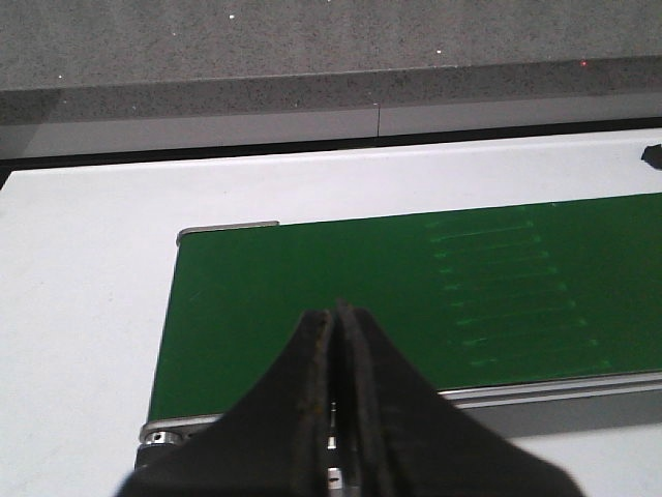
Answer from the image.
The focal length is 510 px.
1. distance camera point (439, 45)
54.7 cm
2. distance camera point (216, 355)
31.7 cm
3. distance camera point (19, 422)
36.1 cm
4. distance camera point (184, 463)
5.9 cm
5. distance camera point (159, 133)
55.6 cm
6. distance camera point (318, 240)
38.4 cm
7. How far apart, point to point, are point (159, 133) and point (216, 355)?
32.2 cm
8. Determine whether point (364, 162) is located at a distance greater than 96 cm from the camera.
No
